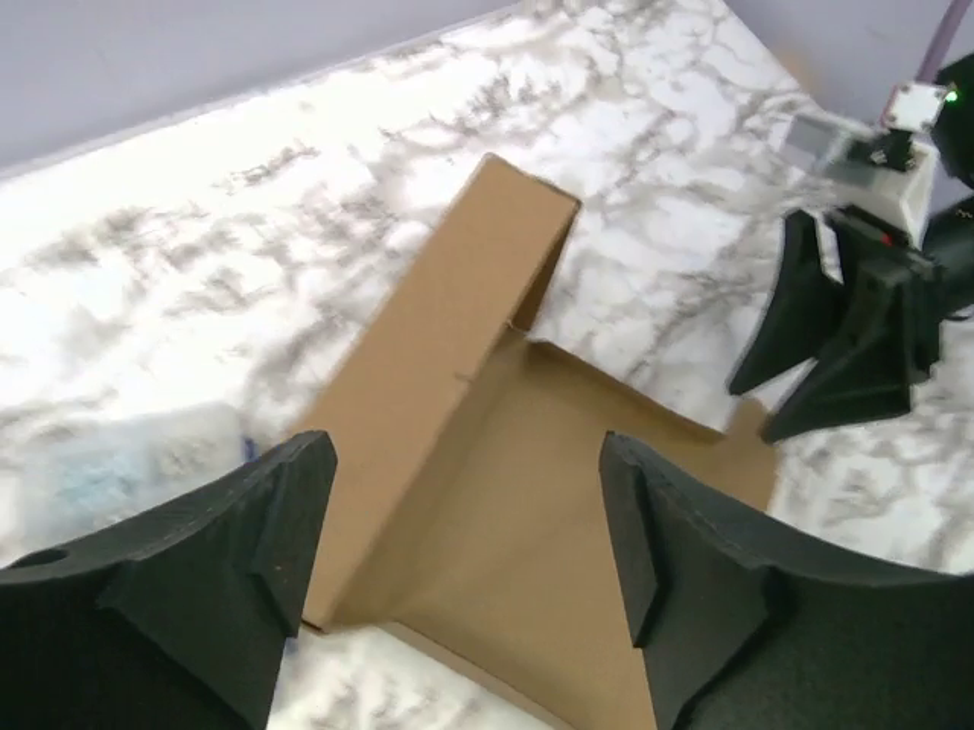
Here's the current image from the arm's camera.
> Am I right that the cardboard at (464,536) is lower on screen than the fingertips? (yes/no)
Yes.
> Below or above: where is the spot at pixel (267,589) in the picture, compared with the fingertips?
The spot at pixel (267,589) appears below the fingertips in the picture.
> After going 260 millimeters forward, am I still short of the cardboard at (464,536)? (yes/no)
No
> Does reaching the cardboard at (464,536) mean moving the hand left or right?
That's left.
